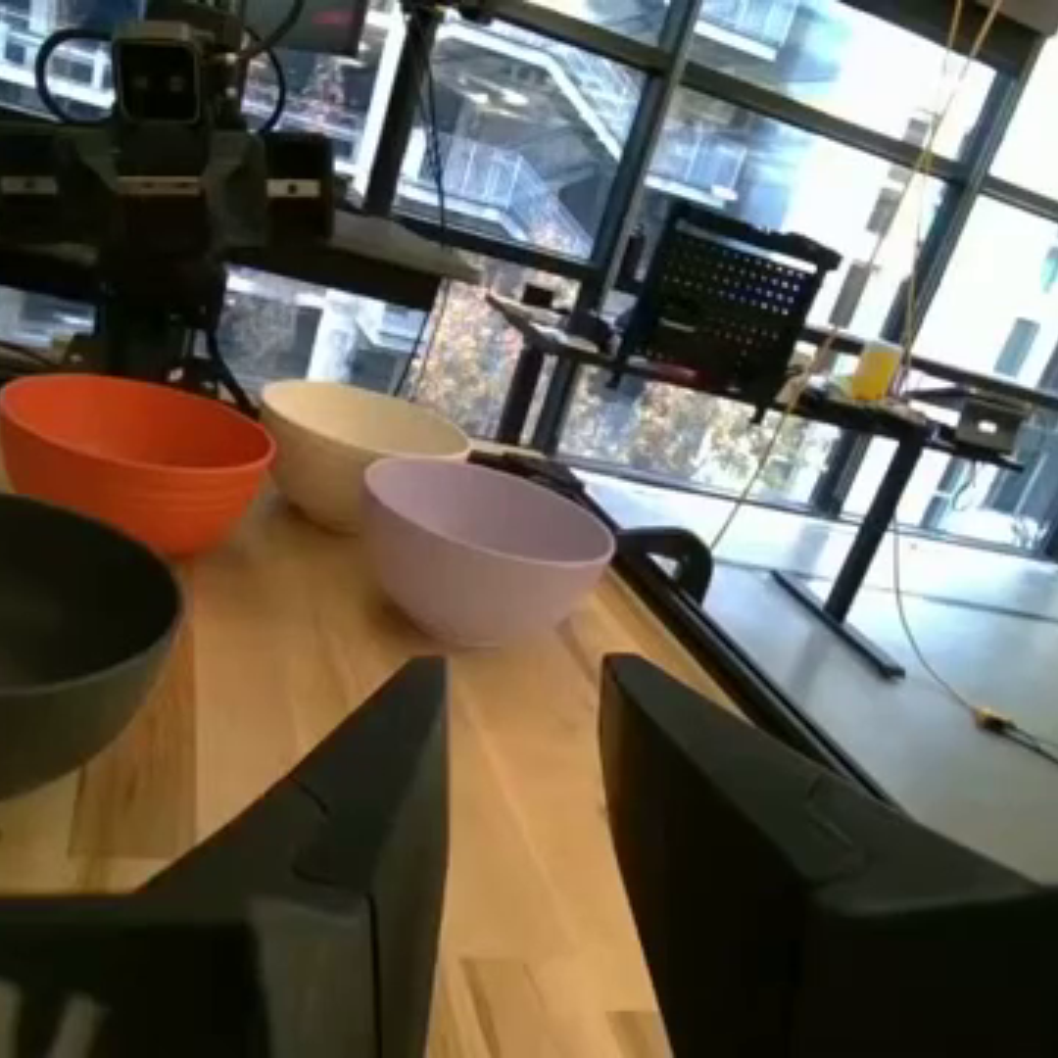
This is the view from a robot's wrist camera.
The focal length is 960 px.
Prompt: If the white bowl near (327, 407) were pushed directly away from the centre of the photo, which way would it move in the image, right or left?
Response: left

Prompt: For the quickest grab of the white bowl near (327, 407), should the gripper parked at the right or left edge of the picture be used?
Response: left

